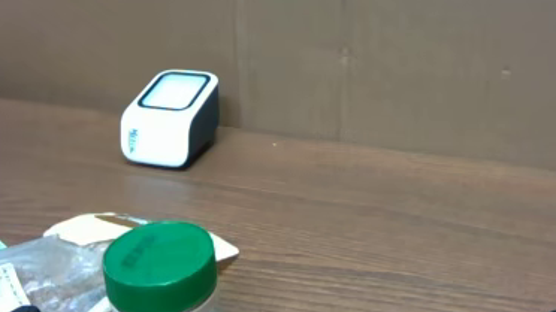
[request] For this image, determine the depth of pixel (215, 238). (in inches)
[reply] 17.1 inches
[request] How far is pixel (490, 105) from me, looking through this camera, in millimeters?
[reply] 565 millimeters
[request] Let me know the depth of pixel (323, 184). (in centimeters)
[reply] 54.5 centimeters
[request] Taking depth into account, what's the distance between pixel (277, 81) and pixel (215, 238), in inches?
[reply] 11.4 inches
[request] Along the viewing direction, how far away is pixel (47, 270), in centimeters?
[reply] 35.6 centimeters
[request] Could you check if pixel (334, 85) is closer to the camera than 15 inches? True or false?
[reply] false
